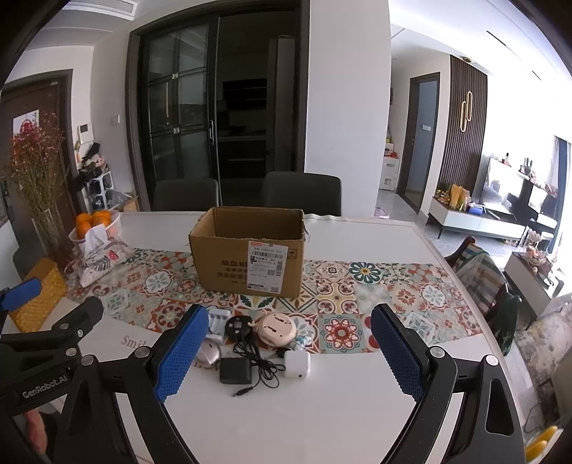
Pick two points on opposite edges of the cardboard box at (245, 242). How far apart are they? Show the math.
Physical size ≈ 20.7 cm
Opposite edges: (243, 293), (248, 207)
Apparent size = √((248 - 243)² + (293 - 207)²) = 86 px
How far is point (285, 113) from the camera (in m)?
1.523
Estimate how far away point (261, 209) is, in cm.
52.7
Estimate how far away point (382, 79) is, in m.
1.143
